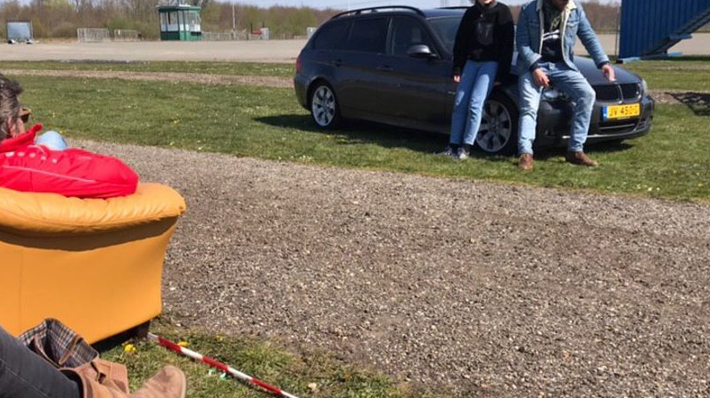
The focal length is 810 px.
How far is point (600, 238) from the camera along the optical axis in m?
5.82

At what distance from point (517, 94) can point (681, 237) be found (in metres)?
3.26

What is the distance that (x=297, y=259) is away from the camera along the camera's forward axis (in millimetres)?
5378

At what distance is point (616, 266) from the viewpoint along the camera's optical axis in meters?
5.20

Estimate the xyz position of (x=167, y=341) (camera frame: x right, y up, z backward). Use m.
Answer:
(-0.94, -0.72, -4.03)

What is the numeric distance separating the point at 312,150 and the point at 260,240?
150 inches

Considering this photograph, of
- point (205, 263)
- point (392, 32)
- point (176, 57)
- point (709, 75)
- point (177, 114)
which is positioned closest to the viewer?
point (205, 263)

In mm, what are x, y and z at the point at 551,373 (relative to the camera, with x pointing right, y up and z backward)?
(904, -804, -3700)

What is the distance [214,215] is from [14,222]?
11.2 feet

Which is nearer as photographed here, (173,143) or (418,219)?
(418,219)

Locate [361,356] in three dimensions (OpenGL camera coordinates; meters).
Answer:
(0.03, -0.77, -3.90)

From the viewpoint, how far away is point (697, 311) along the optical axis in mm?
4437

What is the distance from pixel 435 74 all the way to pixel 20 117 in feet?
21.7

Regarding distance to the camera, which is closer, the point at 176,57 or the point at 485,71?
the point at 485,71

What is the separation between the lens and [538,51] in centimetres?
840

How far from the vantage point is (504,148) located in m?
8.99

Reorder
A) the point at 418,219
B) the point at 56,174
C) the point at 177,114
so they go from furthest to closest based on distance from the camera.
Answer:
the point at 177,114 → the point at 418,219 → the point at 56,174

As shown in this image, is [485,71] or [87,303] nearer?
[87,303]

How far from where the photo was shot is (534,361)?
383cm

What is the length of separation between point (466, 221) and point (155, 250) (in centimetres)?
302

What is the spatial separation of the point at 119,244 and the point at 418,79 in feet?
21.4

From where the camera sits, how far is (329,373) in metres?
3.72

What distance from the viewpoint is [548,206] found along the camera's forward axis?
6.75 m
